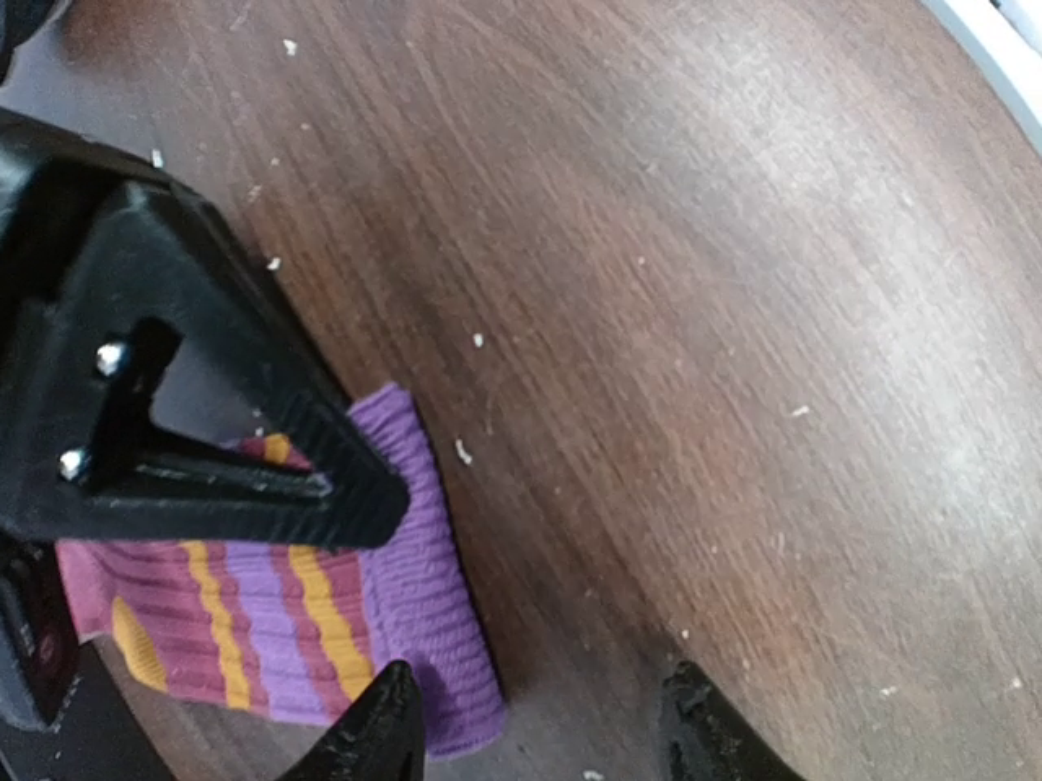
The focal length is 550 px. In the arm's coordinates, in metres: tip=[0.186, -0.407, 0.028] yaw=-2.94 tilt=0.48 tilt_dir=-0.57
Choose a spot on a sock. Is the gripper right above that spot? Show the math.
Sock: at (280, 633)
Where the gripper would land: (571, 645)
Error right in the picture ≈ -0.080 m
Error up in the picture ≈ -0.014 m (measured parallel to the ground, though from here the point appears above the landing spot)
Picture right, in the arm's axes = (cos(yaw), sin(yaw)) = (cos(-2.94), sin(-2.94)) = (-0.980, -0.200)
Picture up, in the arm's axes = (-sin(yaw), cos(yaw)) = (0.200, -0.980)
Move = error right × picture right + error up × picture up = -0.080 × (-0.980, -0.200) + (-0.014) × (0.200, -0.980) = (0.076, 0.030) m
Goal = tip + move = (0.186, -0.407) + (0.076, 0.030) = (0.262, -0.377) m
Distance to move = √(0.076² + 0.030²) = 0.082 m
Lined up (within 0.02 m)? 0.082 ≥ 0.02, so no
